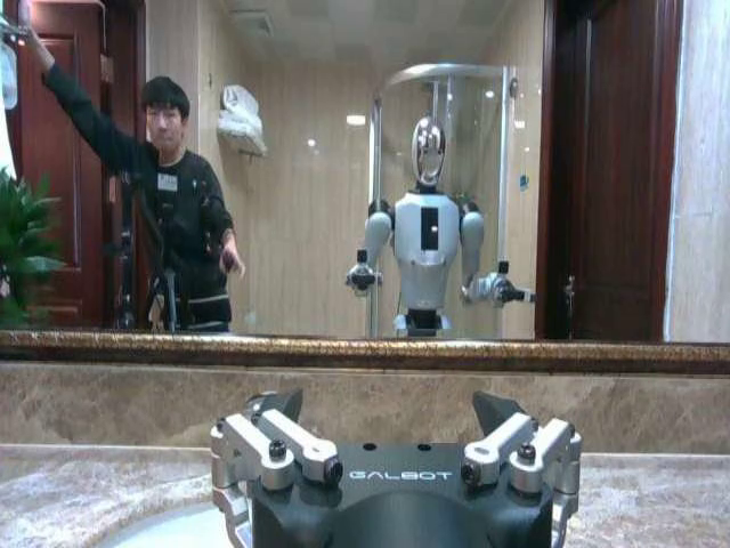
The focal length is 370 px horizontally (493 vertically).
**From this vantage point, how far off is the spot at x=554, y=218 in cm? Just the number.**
83.7

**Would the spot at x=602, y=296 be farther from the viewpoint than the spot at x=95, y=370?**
Yep.

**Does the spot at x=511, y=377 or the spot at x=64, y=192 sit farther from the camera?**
spot at x=64, y=192

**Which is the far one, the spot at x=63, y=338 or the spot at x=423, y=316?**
spot at x=423, y=316

